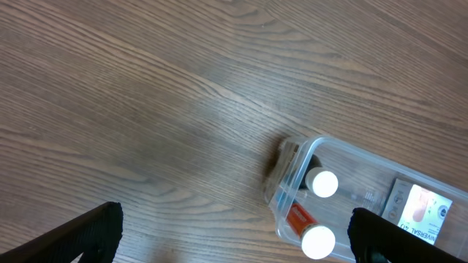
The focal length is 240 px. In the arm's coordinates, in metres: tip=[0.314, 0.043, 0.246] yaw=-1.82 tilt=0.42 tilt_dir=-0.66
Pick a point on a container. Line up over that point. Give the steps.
Container: pixel (369, 174)
Where the gripper would land: (203, 142)
Offset right in the picture: about 0.273 m
Offset up in the picture: about -0.056 m
Picture right, in the arm's axes = (cos(yaw), sin(yaw)) = (cos(-1.82), sin(-1.82)) = (-0.247, -0.969)
Picture up, in the arm's axes = (-sin(yaw), cos(yaw)) = (0.969, -0.247)
Move = offset right * picture right + offset up * picture up = 0.273 * (-0.247, -0.969) + (-0.056) * (0.969, -0.247) = (-0.122, -0.251) m
New position = tip + move = (0.314, 0.043) + (-0.122, -0.251) = (0.192, -0.208) m
Distance to move = sqrt((-0.122)^2 + (-0.251)^2) = 0.279 m
Already lined up (within 0.02 m)? 0.279 >= 0.02, so no
